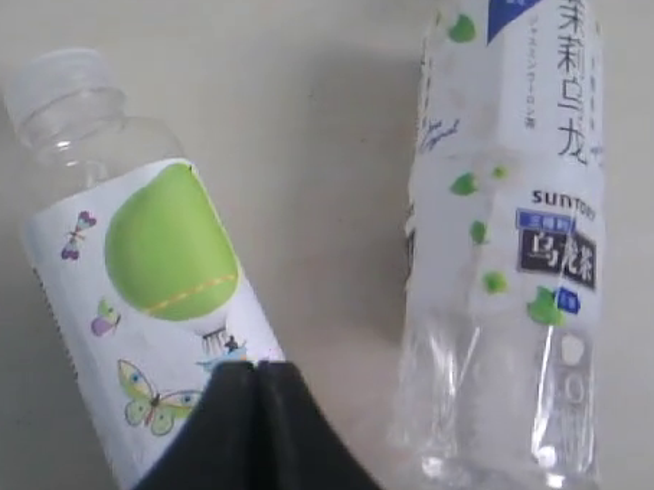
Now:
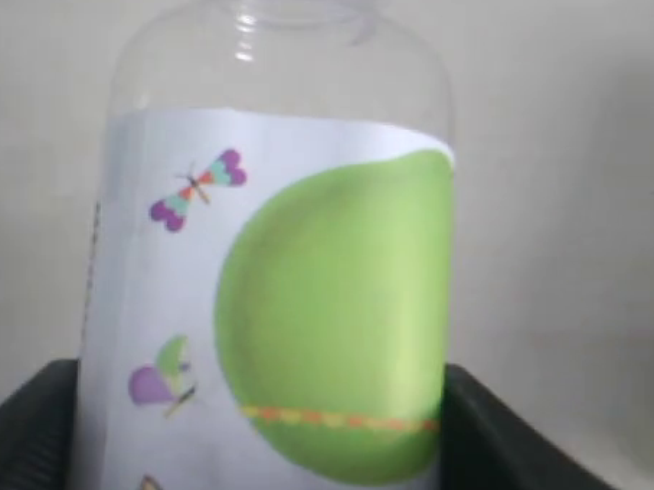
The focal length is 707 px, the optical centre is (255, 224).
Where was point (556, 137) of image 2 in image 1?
[283, 119]
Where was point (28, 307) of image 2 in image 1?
out of view
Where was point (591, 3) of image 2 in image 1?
[288, 16]
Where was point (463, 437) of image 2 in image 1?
on the gripper
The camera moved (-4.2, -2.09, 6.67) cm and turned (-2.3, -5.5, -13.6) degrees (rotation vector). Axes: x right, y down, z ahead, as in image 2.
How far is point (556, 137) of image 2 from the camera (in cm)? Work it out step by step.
Match in image 1: (283, 119)
Lens distortion: small
With the camera's turn undone = (283, 119) rotated by (2.3, 5.5, 13.6) degrees = (379, 107)
Disparity in x = 379 - 556 = -177 px
Pixels from centre = 379 - 255 = 124 px
Depth = (focal length * move right - pixels from centre * move ahead) / disparity = (707 * (-4.2) - 124 * 6.67) / (-177) = (-2969.4 - 827.08) / (-177) = -3796.48 / (-177) = 21.4 cm
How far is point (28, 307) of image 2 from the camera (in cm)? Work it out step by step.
Match in image 1: out of view, so can't triangulate
Estimated depth: about 21.0 cm
